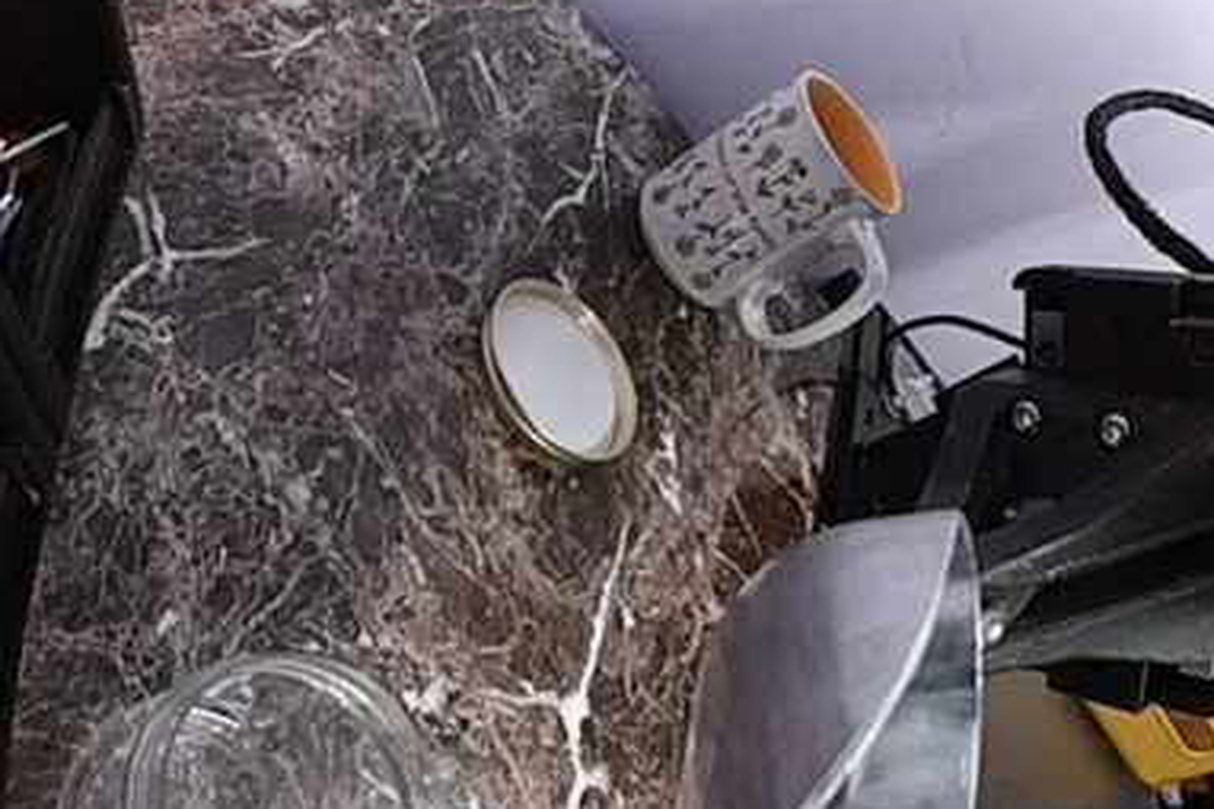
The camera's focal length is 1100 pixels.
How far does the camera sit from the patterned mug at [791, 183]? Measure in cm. approx. 53.9 cm
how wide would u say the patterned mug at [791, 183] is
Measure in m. approx. 0.137 m
